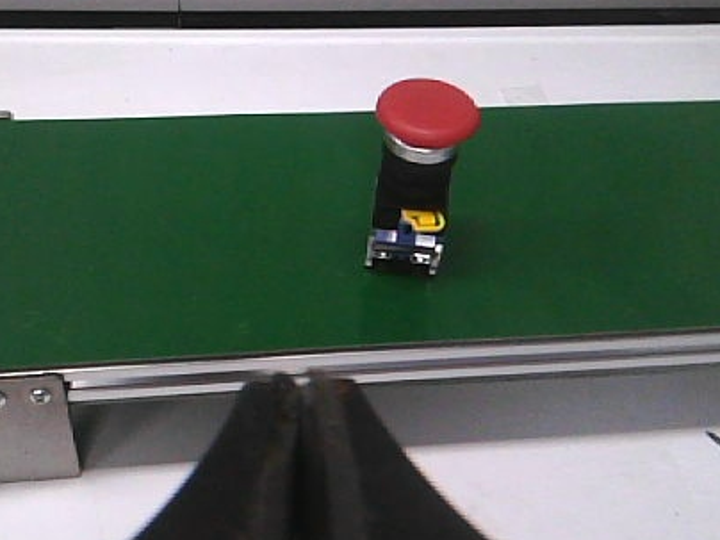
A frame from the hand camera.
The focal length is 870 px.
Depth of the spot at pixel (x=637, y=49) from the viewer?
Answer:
Approx. 24.8 in.
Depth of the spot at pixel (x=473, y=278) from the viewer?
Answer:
Approx. 14.3 in.
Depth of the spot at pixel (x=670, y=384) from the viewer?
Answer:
Approx. 16.8 in.
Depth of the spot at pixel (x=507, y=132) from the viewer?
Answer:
Approx. 17.2 in.
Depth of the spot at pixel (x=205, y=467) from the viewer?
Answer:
Approx. 3.6 in.
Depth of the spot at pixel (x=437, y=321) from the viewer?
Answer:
Approx. 13.6 in.
